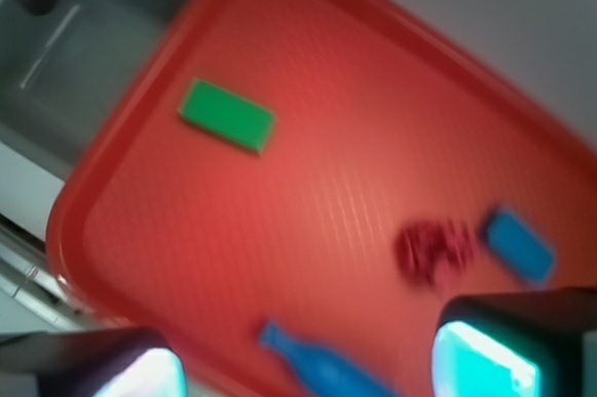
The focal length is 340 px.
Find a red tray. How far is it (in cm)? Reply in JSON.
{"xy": [197, 238], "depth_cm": 23.4}
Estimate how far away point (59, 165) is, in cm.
23.0
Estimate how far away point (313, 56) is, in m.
0.249
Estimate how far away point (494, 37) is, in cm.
26.0
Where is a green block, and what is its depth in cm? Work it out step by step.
Pixel: (213, 109)
Opposite edges: (187, 97), (269, 135)
Size in the image = √((269 − 187)² + (135 − 97)²) = 90 px
Physical size ≈ 6.2 cm
Depth = focal length × physical size / size in the image = 340 × 6.2 / 90 = 23.4 cm
